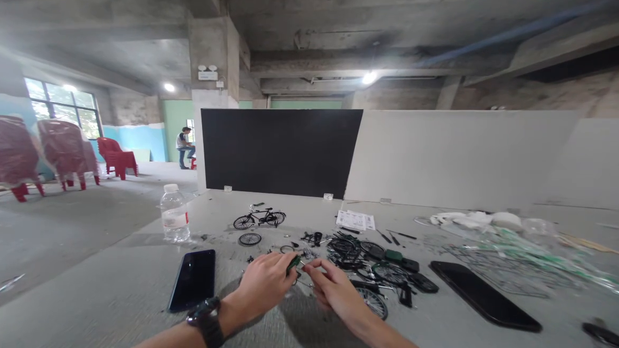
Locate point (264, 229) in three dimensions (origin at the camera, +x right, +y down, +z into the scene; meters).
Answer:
(-0.157, 0.255, 0.553)

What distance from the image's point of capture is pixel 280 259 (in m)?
0.307

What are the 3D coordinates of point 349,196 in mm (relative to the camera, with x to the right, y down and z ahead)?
(203, 163, 994)

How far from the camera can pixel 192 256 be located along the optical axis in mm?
458

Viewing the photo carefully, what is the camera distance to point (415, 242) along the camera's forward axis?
2.138 ft

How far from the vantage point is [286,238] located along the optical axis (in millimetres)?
524

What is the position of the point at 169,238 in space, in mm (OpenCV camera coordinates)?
(-411, 255, 406)

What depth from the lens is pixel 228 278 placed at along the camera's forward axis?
0.337 metres

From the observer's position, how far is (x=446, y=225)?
0.832 m

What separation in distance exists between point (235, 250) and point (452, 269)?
0.571 meters

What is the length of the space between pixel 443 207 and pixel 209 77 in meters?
2.566

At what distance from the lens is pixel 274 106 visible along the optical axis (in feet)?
16.456

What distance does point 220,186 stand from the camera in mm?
879

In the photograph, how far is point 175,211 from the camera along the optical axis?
40.9 centimetres
